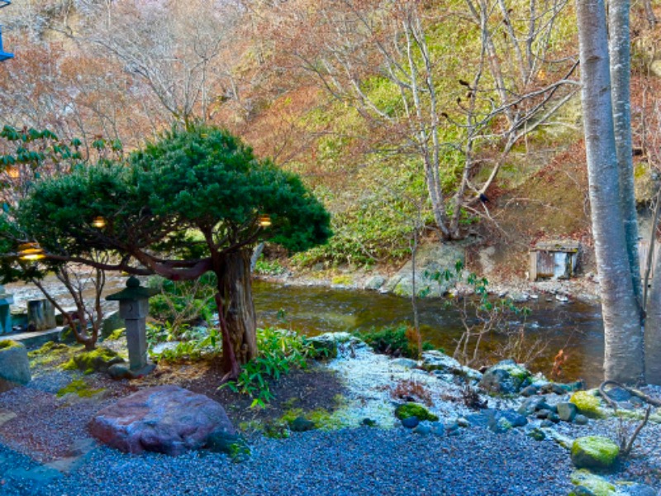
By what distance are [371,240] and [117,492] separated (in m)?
11.1

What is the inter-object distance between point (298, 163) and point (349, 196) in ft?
6.32

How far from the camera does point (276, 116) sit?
1388 cm

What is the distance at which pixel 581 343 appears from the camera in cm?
741

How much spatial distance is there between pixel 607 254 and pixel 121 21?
1333cm

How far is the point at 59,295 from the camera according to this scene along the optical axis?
461 inches

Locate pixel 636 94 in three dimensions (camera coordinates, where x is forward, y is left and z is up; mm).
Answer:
(10133, -6569, 3289)

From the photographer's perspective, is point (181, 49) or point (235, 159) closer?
point (235, 159)

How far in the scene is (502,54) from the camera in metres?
13.9

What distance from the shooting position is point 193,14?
1380 cm

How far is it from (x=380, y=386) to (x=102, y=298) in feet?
29.9

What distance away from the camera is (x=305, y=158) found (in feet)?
48.4

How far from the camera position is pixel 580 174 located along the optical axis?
1206cm

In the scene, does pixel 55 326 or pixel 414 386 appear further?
pixel 55 326

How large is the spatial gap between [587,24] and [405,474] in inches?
160

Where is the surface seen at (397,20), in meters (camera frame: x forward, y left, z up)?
(11.36, -1.60, 5.48)

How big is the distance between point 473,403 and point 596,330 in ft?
16.1

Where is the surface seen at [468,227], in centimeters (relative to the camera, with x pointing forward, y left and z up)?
(1288, -378, 55)

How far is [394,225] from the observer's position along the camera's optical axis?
13.6 m

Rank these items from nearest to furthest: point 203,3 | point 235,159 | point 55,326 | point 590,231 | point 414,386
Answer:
point 235,159 → point 414,386 → point 55,326 → point 590,231 → point 203,3

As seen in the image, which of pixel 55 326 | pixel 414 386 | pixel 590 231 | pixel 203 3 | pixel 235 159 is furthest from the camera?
pixel 203 3

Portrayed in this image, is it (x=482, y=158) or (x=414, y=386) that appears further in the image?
(x=482, y=158)

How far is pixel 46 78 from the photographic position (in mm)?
11047
